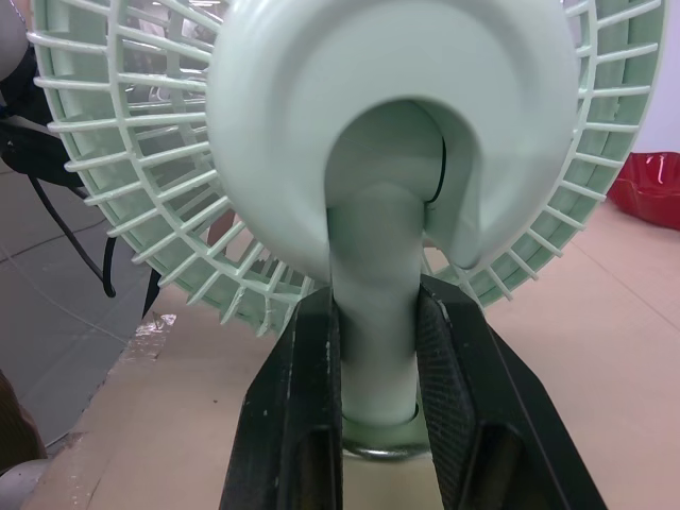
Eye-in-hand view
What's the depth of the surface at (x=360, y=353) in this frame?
roughly 3.5in
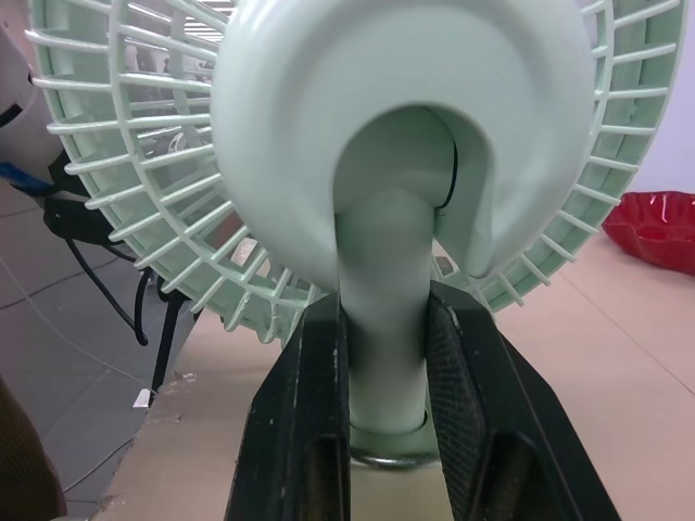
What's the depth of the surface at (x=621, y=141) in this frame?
roughly 3.9in
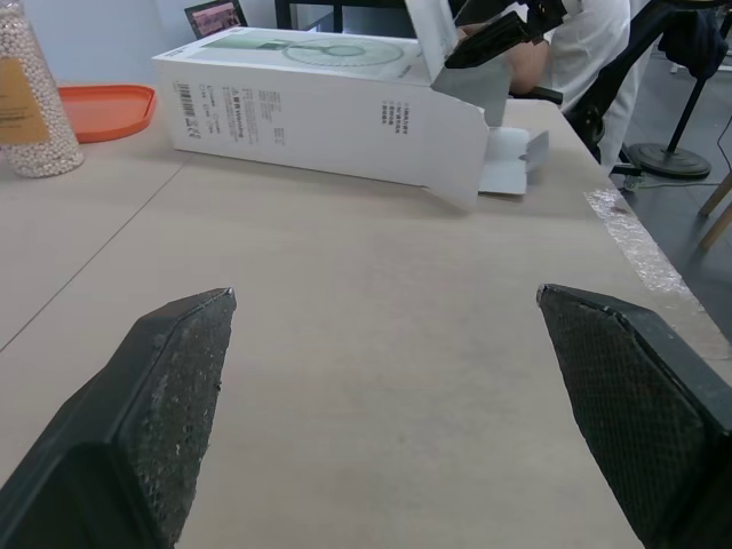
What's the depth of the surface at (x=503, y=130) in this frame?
roughly 18.7in
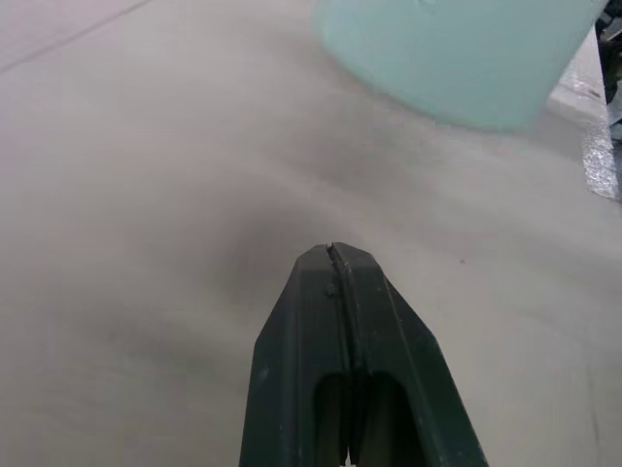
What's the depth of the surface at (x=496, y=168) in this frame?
roughly 9.9in
